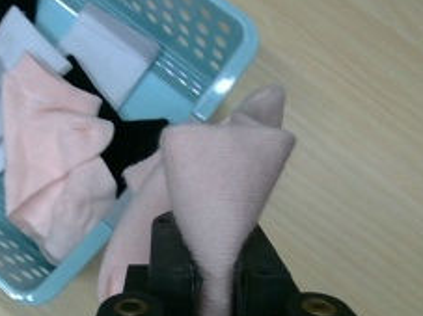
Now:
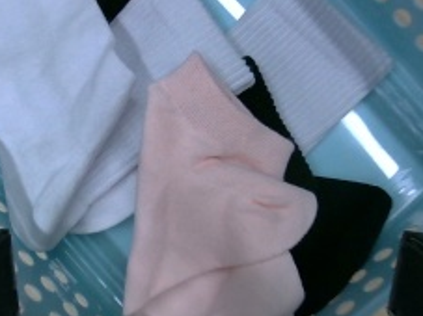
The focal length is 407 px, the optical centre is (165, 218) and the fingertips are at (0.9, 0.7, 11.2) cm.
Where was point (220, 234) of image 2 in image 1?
[57, 154]
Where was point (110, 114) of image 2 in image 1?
out of view
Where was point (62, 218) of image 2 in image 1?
out of view
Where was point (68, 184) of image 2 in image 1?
out of view
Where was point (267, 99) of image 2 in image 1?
[83, 76]
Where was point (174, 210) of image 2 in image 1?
[27, 144]
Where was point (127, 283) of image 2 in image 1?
[4, 194]
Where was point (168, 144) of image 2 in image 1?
[17, 105]
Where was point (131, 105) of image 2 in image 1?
out of view
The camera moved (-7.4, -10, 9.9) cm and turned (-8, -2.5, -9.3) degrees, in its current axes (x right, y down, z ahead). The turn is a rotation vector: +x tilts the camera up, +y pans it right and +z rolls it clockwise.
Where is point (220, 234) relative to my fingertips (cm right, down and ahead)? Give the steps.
Match in image 1: (57, 154)
Lens distortion: small
With the camera's turn undone = (57, 154) rotated by (8, 2.5, 9.3) degrees = (89, 79)
Disparity in y = 79 - 234 = -155 px
Pixels from centre = 79 - 218 = -139 px
Depth = (focal length * move down - pixels from centre * move ahead) / disparity = (407 * (-10) - (-139) * 9.9) / (-155) = (-4070 - (-1376.1)) / (-155) = -2693.9 / (-155) = 17.4 cm
Right of the camera = (x - centre x) * depth / focal length = (220 - 165) * 17.4 / 407 = 2.4 cm
Down from the camera = (y - centre y) * depth / focal length = (234 - 218) * 17.4 / 407 = 0.7 cm
From the fingertips = (right, down, depth) - fingertips = (2.4, 0.7, 17.4) - (0.9, 0.7, 11.2) = (1.5, 0.0, 6.2) cm
Between the fingers? no
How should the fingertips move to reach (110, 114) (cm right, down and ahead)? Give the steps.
Match in image 1: out of view, so can't triangulate
Depth by eye ≈ 17.4 cm
Right of the camera = (x - centre x) * depth / focal length = (110 - 165) * 17.4 / 407 = -2.4 cm
Down from the camera = (y - centre y) * depth / focal length = (114 - 218) * 17.4 / 407 = -4.4 cm
From the fingertips = (right, down, depth) - fingertips = (-2.4, -4.4, 17.4) - (0.9, 0.7, 11.2) = (-3.3, -5.1, 6.2) cm
Between the fingers? no
